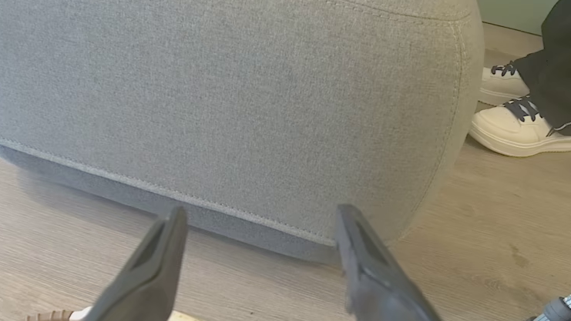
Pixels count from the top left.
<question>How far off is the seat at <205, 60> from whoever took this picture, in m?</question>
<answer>Roughly 0.303 metres</answer>
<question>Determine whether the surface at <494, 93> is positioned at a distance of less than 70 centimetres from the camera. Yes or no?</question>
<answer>No</answer>
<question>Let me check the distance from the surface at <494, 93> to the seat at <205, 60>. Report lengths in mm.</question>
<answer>Roughly 886 millimetres</answer>
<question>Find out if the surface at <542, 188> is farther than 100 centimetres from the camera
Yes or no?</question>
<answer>No</answer>
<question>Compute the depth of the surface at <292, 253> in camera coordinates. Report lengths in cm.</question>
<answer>Roughly 44.0 centimetres</answer>
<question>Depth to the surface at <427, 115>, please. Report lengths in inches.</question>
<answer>Roughly 11.8 inches</answer>
